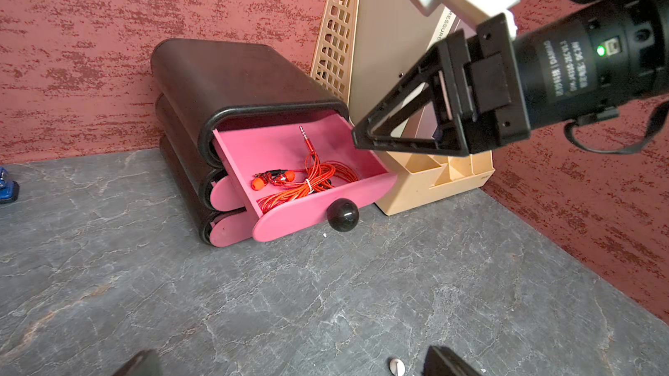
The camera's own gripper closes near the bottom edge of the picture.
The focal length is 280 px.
Question: For alignment with the white earbud at <397, 365>, what lateral step should the arm take?
Answer: 4.4 inches to the right

Question: From the fingertips, how far forward (along the gripper axis) is the white earbud at <397, 365>?
Answer: 5.2 inches

Question: Based on the hand-eye camera, up or down to aim at the white earbud at <397, 365>?
Answer: Down

